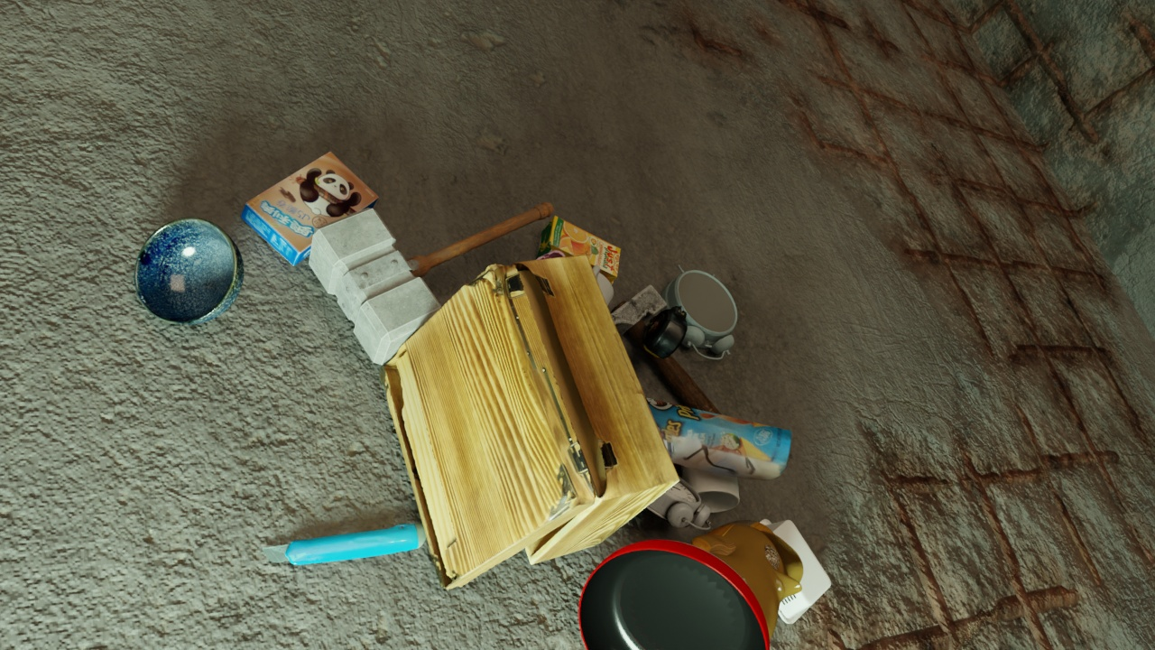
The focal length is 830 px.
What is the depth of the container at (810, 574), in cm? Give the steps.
Edges: (769, 520), (789, 624)
True span parallel to the image plane ≈ 14.3 cm
Span in pixels = √((789 - 769)² + (624 - 520)²) = 106 px
Depth = focal length × true span / span in pixels = 830 × 14.3 / 106 = 112.0 cm
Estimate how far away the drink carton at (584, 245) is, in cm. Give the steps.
Edges: (541, 234), (619, 262)
True span parallel to the image plane ≈ 12.4 cm
Span in pixels = √((619 - 541)² + (262 - 234)²) = 83 px
Depth = focal length × true span / span in pixels = 830 × 12.4 / 83 = 124.0 cm
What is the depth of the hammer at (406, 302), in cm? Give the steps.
Edges: (371, 361), (548, 204)
True span parallel to the image plane ≈ 29.7 cm
Span in pixels = √((548 - 371)² + (361 - 204)²) = 237 px
Depth = focal length × true span / span in pixels = 830 × 29.7 / 237 = 104.0 cm
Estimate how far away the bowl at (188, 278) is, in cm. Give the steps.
Edges: (135, 271), (243, 271)
True span parallel to the image plane ≈ 11.6 cm
Span in pixels = 243 - 135 = 108 px
Depth = focal length × true span / span in pixels = 830 × 11.6 / 108 = 89.1 cm
